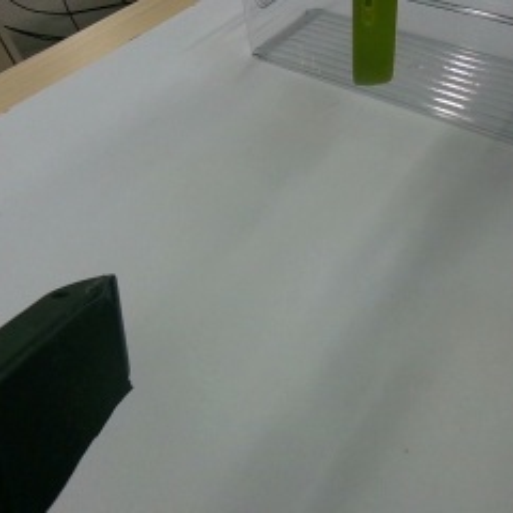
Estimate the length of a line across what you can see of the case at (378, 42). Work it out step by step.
True size: about 1.3 cm
Edges: (353, 42), (394, 42)
Apparent size = 394 - 353 = 41 px
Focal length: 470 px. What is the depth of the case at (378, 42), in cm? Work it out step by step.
Distance = focal length * true size / apparent size = 470 * 1.3 / 41 = 14.9 cm
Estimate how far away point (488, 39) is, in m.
0.379
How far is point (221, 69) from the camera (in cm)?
36.9
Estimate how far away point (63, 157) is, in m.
0.309
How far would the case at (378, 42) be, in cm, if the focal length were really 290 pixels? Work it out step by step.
Distance = focal length * true size / apparent size = 290 * 1.3 / 41 = 9.2 cm
